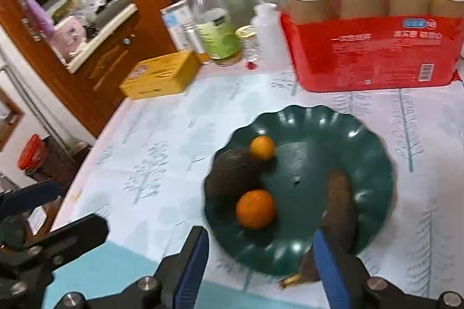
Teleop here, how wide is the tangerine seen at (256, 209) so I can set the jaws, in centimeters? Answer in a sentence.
I'd estimate 4.6 cm.

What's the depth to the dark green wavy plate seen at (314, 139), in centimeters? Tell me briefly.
37.1 cm, roughly.

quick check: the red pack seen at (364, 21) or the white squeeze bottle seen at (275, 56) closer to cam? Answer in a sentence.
The nearer one is the red pack.

